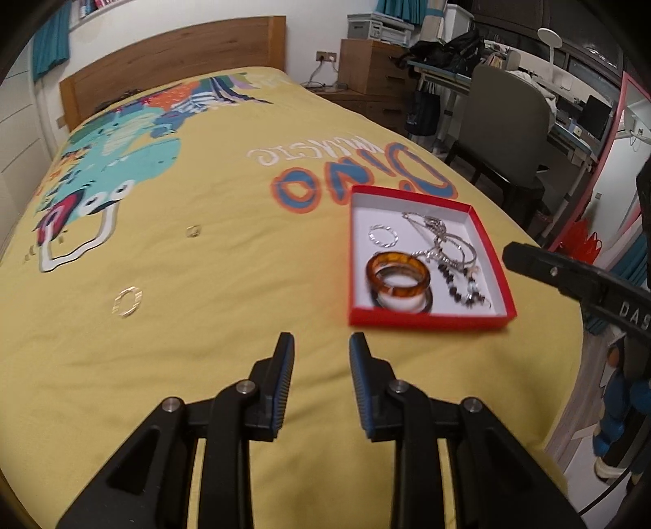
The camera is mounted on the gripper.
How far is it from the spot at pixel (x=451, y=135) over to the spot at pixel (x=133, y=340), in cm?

The distance of the spot at pixel (x=451, y=135) from the spot at pixel (x=133, y=340) is about 204.7 cm.

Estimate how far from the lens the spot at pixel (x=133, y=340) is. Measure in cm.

The estimated depth of the spot at pixel (x=133, y=340) from the camera is 21.0 cm.

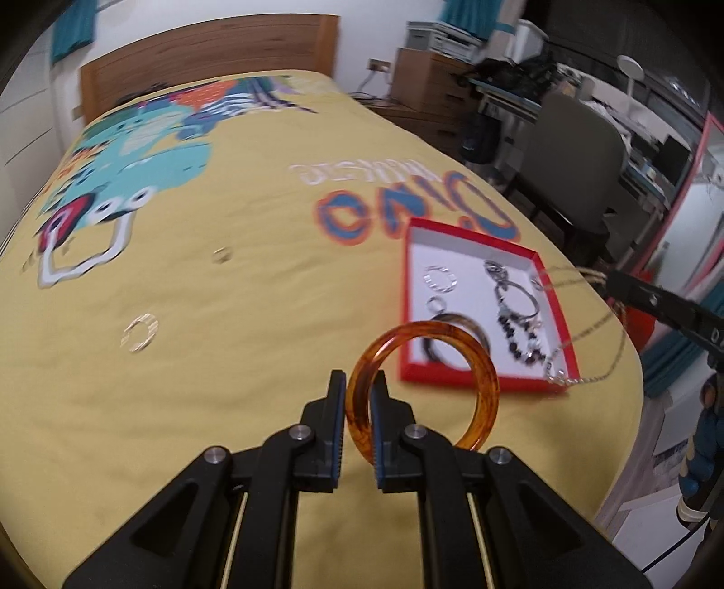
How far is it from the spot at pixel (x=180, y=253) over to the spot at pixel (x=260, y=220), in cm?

The distance of the spot at pixel (x=180, y=253) from the spot at pixel (x=260, y=220) is about 11.4 cm.

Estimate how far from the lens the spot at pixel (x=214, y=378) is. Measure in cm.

The estimated depth of the spot at pixel (x=214, y=378) from the camera is 21.3 cm.

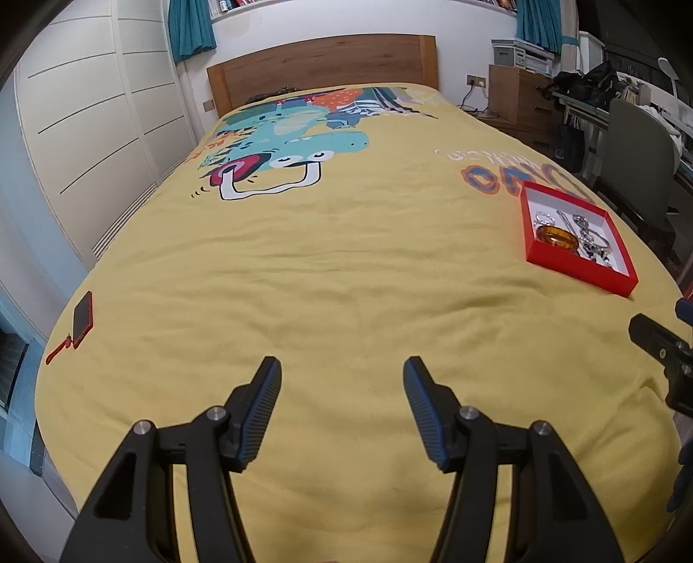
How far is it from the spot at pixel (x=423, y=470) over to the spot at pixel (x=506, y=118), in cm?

The distance of the spot at pixel (x=423, y=470) from the spot at pixel (x=506, y=118) is about 207.3 cm.

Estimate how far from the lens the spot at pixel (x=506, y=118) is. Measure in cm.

The estimated depth of the spot at pixel (x=506, y=118) from the camera is 130.6 cm.

